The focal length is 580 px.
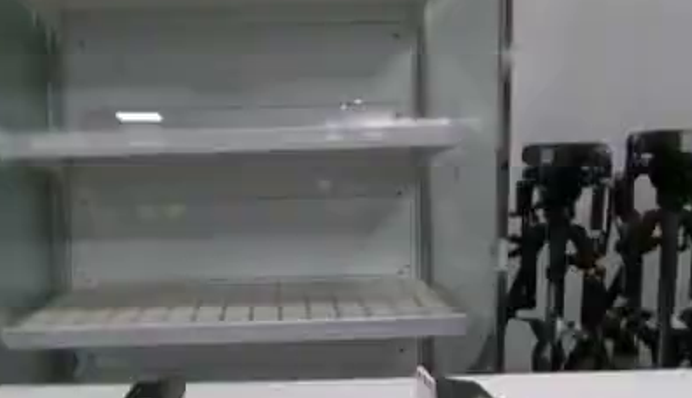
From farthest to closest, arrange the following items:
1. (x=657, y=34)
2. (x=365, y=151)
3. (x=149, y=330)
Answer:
(x=657, y=34) > (x=365, y=151) > (x=149, y=330)

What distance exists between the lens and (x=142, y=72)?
1412 mm

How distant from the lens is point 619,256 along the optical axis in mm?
1318

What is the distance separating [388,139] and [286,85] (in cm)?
47.2

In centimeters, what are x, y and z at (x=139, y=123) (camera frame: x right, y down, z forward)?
(-51.8, -18.9, 141.0)

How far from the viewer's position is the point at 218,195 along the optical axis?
142.1cm

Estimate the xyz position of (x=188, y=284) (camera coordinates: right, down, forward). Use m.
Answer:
(-0.383, 0.207, 1.357)

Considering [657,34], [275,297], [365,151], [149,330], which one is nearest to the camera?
[149,330]

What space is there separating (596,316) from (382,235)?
0.516 meters

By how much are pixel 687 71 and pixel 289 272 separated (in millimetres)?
1298

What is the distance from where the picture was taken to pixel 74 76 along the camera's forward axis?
4.522ft

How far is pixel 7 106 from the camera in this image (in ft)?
3.731

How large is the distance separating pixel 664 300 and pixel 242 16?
3.819 ft

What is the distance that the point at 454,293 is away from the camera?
124.4 centimetres

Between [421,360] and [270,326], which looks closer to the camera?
[270,326]

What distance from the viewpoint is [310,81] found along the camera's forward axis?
1.494 m

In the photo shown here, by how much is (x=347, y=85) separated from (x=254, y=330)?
2.363ft

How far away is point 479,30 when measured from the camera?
1118 millimetres

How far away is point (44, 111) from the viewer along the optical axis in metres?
1.335

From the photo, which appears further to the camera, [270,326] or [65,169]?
[65,169]

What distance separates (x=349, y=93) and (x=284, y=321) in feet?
2.223

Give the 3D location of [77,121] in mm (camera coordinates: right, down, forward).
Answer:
(-665, -193, 1378)

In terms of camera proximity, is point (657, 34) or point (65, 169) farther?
point (657, 34)
